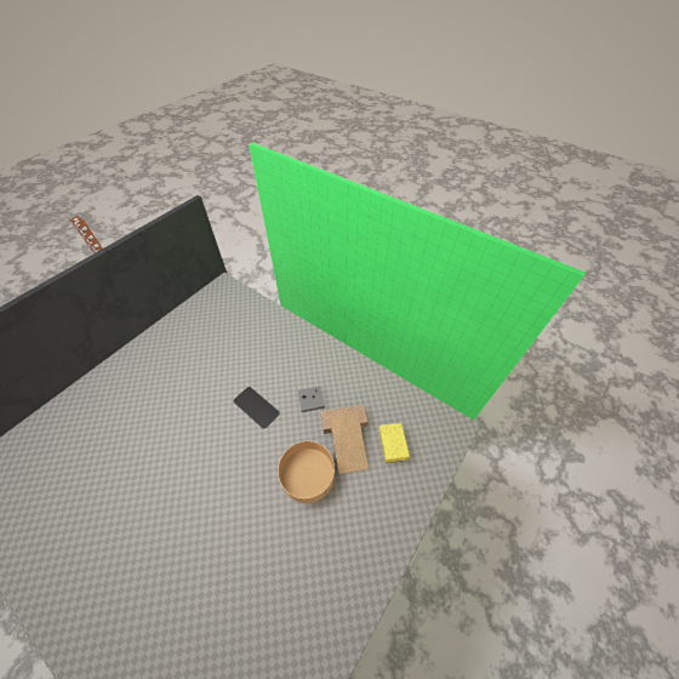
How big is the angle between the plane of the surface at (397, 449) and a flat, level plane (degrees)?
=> 0°
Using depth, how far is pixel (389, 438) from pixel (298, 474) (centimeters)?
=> 26.8 centimeters
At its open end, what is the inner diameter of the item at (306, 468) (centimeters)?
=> 14.3 centimeters
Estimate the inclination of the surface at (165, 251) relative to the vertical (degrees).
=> 0°
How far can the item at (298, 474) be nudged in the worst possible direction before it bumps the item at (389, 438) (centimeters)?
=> 14.3 centimeters
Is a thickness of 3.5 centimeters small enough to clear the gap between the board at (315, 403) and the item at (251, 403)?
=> yes
